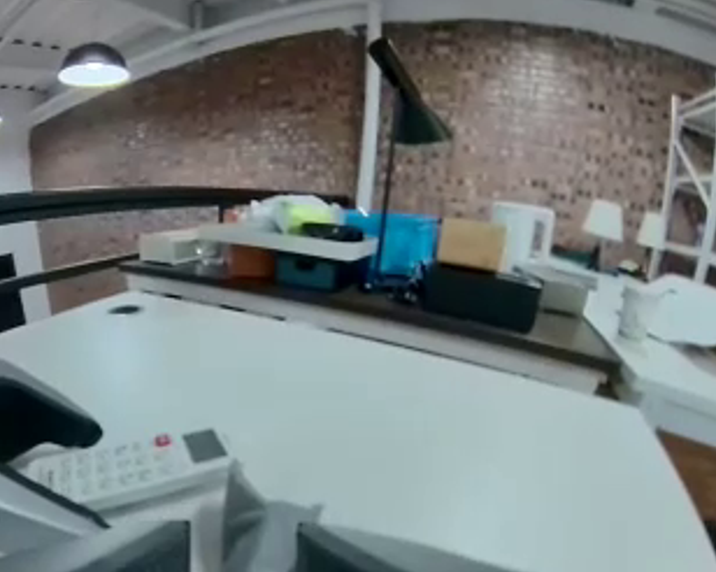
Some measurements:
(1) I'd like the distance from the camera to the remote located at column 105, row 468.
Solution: 5.8 inches.
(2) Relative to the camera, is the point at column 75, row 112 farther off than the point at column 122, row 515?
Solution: Yep.
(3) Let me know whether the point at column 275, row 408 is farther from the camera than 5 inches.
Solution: Yep.
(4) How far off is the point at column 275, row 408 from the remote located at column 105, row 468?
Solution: 5.8 inches.
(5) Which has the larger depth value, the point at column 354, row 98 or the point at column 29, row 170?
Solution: The point at column 29, row 170.
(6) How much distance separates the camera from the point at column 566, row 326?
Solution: 27.2 inches.
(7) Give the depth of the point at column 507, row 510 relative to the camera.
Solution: 7.9 inches.
